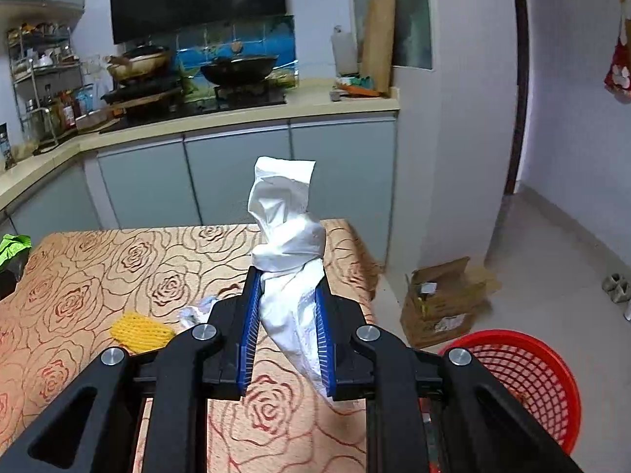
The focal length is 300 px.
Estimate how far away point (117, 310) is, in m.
0.342
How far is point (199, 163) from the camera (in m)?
1.010
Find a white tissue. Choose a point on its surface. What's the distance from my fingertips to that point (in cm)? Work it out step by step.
Where the fingertips would meet: pixel (288, 286), depth ≈ 12.9 cm
White tissue: pixel (290, 256), depth ≈ 11.1 cm
Forward = object depth − fingertip depth = 11.1 − 12.9 = -1.8 cm
Right of the fingertips ≈ 0.0 cm
Down from the fingertips ≈ -1.7 cm
Distance = √(forward² + right² + down²) = √((-1.8)² + 0.0² + (-1.7)²) = 2.5 cm
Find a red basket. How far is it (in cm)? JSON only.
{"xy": [521, 361], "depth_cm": 23.9}
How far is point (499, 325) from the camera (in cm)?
92.7
